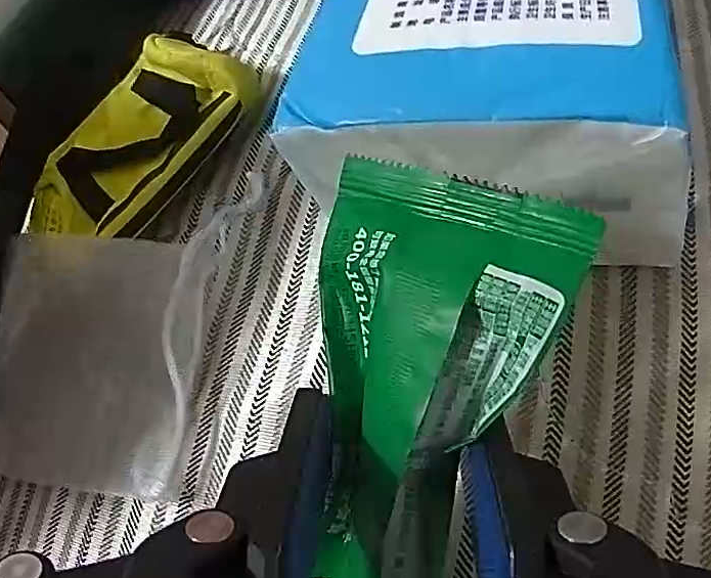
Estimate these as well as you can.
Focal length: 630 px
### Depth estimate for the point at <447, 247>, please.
9.7 centimeters

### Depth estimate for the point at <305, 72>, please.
13.9 centimeters

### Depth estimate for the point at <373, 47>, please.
13.4 centimeters

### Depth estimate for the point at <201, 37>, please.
27.5 centimeters

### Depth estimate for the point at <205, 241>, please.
20.8 centimeters

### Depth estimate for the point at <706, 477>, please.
12.5 centimeters

